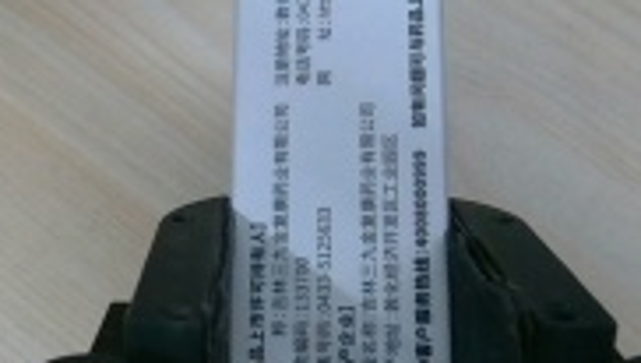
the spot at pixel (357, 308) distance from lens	8.3 cm
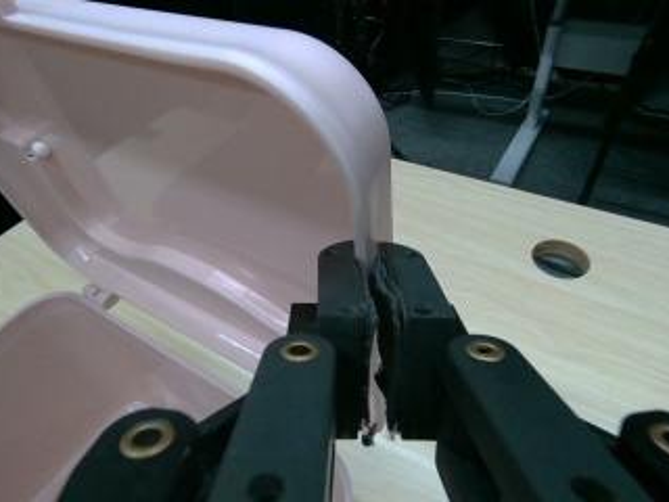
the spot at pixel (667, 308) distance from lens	37.6 cm
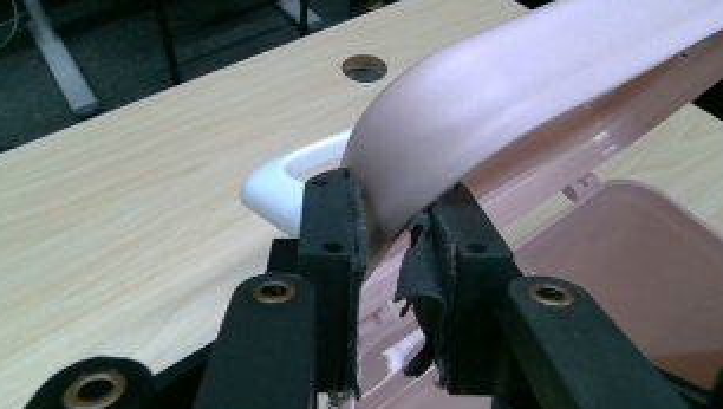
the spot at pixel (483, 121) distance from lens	9.1 cm
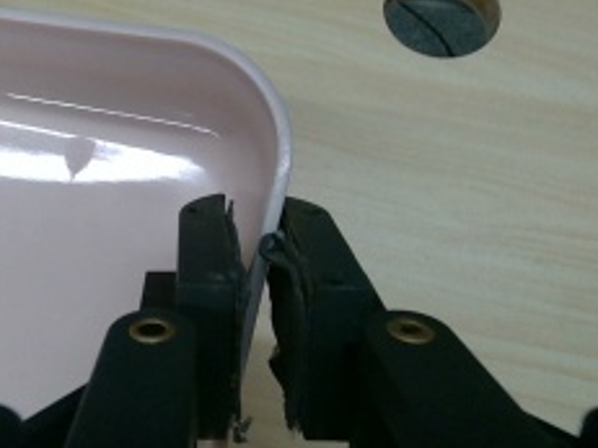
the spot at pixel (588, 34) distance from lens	26.2 cm
